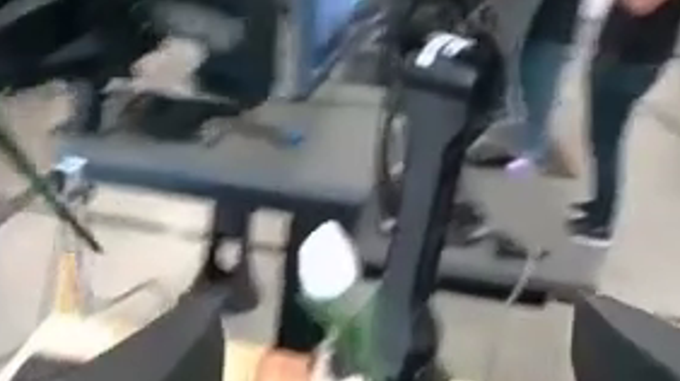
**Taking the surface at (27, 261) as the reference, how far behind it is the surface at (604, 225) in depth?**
Roughly 100 centimeters

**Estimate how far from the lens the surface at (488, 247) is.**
Roughly 113 centimeters

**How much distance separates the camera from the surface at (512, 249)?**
Roughly 113 centimeters

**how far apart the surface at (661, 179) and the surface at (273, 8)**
Roughly 467 centimeters

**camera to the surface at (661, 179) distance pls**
Roughly 456 centimeters

